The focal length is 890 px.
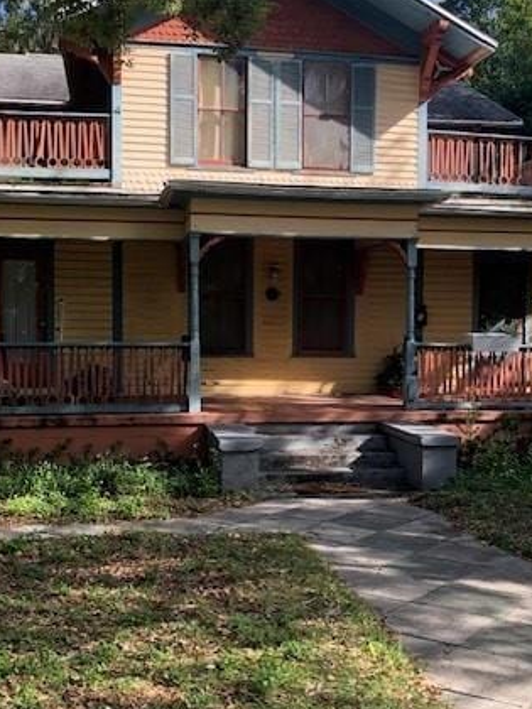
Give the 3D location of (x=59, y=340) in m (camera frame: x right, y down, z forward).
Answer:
(-2.99, -0.21, 12.97)

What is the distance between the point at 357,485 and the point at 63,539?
4028mm

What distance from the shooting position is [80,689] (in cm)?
416

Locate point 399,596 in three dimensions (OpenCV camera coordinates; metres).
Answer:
(0.89, 1.61, 5.94)

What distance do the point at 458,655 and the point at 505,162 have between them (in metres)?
10.3

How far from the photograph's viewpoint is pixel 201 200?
36.1 feet

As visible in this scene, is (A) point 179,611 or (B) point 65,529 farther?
(B) point 65,529

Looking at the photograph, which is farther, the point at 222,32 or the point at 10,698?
the point at 222,32

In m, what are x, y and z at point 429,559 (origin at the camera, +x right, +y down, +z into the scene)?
(1.28, 1.60, 6.95)

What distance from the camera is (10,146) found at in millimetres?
12348

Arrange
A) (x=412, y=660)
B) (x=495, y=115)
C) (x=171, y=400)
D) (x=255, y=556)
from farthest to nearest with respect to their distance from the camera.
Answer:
1. (x=495, y=115)
2. (x=171, y=400)
3. (x=255, y=556)
4. (x=412, y=660)

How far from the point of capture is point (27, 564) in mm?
6516

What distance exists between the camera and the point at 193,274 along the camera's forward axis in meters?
11.1

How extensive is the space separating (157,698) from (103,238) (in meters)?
8.42

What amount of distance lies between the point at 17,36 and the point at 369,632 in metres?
13.7

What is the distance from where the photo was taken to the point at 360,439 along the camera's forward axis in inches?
436

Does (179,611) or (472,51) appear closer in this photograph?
(179,611)

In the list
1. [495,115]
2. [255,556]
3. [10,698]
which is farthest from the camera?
[495,115]

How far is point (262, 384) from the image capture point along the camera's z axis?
44.4 ft

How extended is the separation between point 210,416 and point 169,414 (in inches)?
19.5

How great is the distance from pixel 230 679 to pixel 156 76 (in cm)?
996

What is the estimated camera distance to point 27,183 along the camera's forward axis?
12389mm

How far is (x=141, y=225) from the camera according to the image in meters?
11.8
